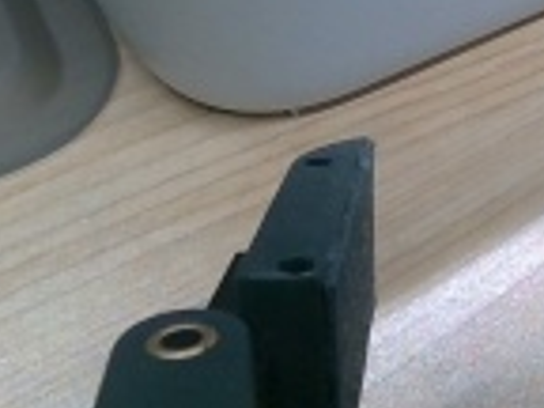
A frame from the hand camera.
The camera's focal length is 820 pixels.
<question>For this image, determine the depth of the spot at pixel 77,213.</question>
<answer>153 millimeters.</answer>
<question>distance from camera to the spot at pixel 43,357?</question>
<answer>137 millimeters.</answer>
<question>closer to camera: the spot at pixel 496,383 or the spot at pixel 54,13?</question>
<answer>The spot at pixel 496,383.</answer>
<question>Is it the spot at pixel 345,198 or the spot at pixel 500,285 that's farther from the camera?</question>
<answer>The spot at pixel 500,285.</answer>
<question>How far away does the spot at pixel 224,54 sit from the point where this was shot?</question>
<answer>148 millimeters.</answer>
